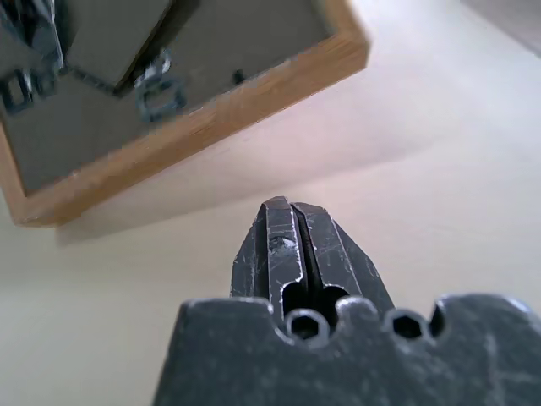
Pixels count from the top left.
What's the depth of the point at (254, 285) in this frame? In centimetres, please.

6.6 centimetres.

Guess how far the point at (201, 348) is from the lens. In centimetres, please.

4.4 centimetres.

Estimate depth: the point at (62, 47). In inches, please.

6.2 inches.

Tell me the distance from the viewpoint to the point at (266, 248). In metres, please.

0.072 metres.

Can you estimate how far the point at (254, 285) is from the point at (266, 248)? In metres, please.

0.010 metres.

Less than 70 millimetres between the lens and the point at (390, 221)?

No.

